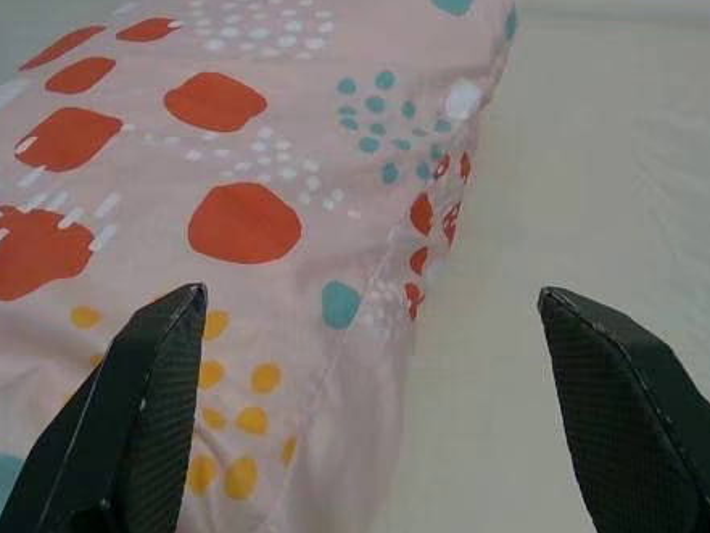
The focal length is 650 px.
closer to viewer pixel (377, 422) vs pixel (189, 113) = pixel (377, 422)
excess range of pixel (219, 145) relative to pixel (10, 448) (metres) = 0.12
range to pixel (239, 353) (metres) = 0.28
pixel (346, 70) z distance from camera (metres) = 0.44
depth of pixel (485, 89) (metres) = 0.51
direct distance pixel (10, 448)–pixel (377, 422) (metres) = 0.16
